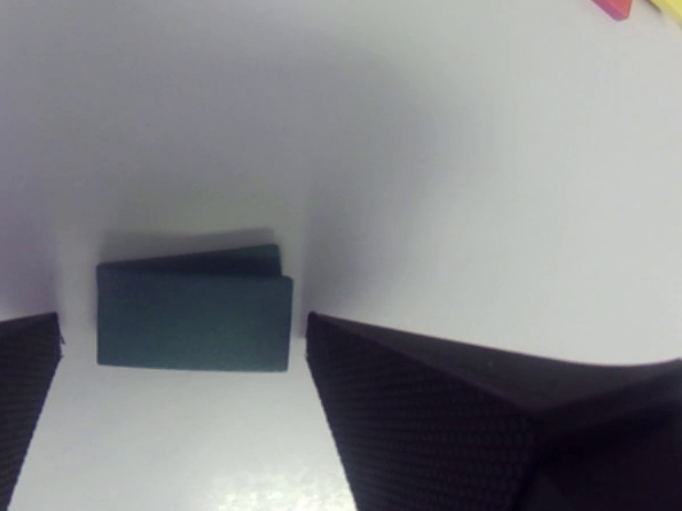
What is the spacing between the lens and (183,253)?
0.119m

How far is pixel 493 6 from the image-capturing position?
0.136 m

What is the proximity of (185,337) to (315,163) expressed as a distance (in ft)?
0.167

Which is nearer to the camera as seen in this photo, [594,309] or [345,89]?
[345,89]

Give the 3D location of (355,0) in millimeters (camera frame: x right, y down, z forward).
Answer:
(7, -65, 125)

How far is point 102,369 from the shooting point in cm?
11.6

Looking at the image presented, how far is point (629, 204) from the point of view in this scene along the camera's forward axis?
0.153 m

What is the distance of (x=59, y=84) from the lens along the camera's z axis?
107mm

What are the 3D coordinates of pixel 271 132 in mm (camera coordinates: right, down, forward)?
(-16, -29, 122)

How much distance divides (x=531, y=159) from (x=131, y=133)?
10.8 cm

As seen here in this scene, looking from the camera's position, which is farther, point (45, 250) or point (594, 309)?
point (594, 309)

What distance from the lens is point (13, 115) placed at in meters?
0.105

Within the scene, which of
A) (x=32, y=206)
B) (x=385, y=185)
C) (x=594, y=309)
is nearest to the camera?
(x=32, y=206)

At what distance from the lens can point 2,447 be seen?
0.082 meters

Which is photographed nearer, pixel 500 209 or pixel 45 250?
pixel 45 250

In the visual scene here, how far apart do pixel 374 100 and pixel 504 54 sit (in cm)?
4.4

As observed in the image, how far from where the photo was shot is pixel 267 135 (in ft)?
0.399

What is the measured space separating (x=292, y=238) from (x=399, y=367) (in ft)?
0.175

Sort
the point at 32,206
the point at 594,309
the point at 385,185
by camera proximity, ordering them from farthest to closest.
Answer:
the point at 594,309
the point at 385,185
the point at 32,206

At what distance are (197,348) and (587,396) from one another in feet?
0.267

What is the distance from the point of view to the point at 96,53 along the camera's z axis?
10.9cm

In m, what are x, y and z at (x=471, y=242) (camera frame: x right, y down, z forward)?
(0.035, -0.003, 0.138)
